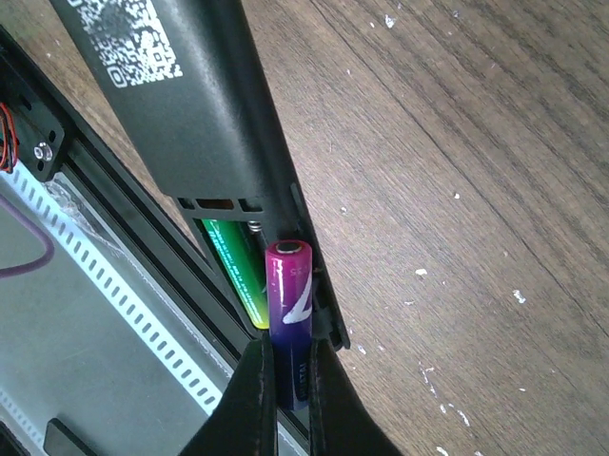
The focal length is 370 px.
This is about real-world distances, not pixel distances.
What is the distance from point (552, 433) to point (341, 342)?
7.66 inches

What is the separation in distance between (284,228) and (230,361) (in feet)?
0.843

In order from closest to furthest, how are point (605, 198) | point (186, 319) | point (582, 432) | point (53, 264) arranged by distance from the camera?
1. point (605, 198)
2. point (582, 432)
3. point (186, 319)
4. point (53, 264)

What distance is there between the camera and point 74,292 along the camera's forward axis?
0.369 metres

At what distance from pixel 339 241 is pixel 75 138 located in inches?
9.06

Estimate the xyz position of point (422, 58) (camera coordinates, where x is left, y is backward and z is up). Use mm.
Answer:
(-59, -182, 84)

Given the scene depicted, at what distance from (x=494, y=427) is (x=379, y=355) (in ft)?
0.270

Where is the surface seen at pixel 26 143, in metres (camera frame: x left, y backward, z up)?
(0.233, -0.309, 0.071)

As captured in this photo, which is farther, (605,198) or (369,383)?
(369,383)

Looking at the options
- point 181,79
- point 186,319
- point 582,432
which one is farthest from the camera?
point 186,319

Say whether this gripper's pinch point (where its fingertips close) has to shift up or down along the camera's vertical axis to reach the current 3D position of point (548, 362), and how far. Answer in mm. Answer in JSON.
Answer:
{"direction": "down", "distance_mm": 41}

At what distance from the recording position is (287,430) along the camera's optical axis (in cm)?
30.7

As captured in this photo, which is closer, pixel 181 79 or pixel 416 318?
pixel 181 79

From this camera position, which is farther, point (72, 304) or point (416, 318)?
point (72, 304)

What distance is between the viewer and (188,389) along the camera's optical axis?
0.344 meters

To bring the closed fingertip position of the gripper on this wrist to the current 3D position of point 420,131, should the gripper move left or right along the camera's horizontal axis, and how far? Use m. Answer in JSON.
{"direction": "right", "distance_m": 0.060}

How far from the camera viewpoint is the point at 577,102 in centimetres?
16.3

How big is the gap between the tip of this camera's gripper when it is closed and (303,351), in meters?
0.010

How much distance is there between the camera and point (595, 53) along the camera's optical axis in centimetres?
15.6

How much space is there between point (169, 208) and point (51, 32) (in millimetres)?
156

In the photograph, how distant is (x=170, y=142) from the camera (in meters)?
0.076

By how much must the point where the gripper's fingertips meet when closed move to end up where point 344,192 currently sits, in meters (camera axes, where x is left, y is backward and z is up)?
(-0.024, -0.126, 0.056)

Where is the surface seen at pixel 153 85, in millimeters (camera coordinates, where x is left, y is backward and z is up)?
(28, -68, 26)

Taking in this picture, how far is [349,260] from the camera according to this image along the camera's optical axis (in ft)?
0.771

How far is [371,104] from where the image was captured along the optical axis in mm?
199

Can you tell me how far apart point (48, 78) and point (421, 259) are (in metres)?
0.311

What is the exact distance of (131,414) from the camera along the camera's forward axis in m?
0.403
